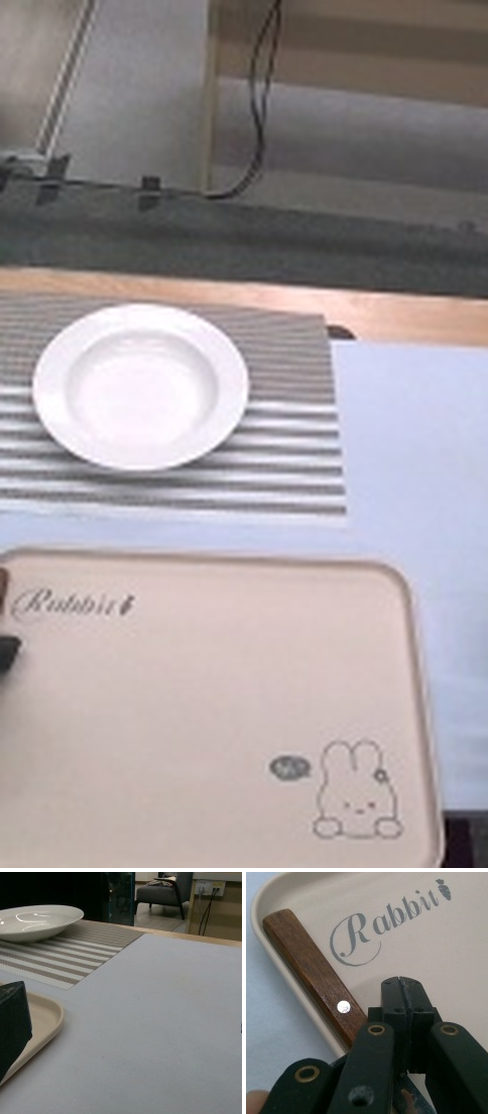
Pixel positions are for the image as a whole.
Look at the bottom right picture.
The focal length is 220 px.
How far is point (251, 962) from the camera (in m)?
0.11
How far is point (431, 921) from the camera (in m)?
0.14
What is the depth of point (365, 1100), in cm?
4.9
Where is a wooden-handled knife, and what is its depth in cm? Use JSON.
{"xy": [314, 978], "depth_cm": 10.0}
